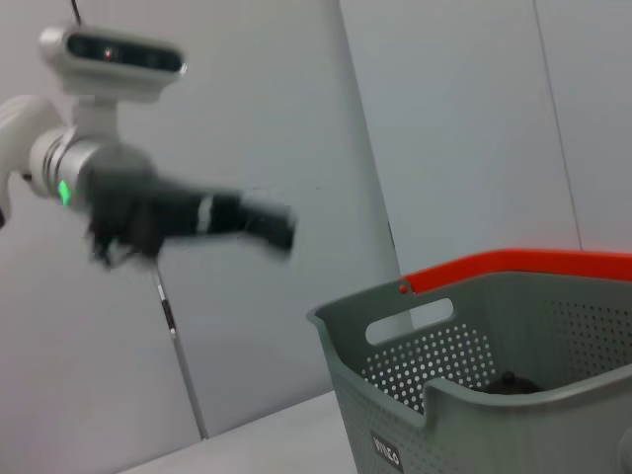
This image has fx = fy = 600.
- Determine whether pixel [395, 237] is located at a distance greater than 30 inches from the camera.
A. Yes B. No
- A.
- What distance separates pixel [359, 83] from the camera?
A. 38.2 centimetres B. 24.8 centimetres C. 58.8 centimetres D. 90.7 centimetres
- D.
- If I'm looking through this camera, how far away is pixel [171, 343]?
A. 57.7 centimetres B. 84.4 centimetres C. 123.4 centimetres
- B.
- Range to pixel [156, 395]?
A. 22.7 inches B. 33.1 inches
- B.
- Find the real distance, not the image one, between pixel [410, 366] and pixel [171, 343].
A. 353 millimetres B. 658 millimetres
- A.
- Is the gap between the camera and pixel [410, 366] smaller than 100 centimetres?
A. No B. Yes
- B.
